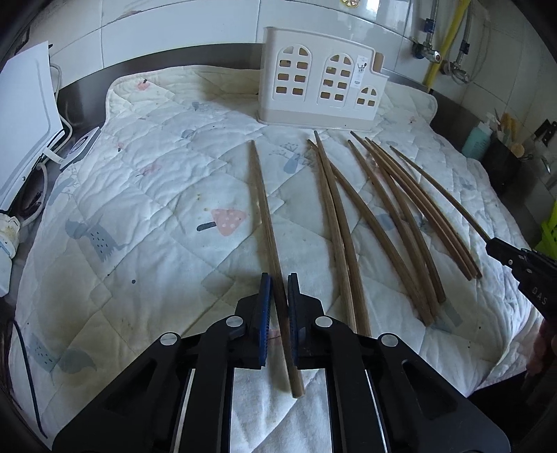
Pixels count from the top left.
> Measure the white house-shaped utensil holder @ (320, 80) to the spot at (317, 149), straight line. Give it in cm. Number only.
10.5
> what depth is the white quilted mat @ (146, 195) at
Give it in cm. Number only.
16.7
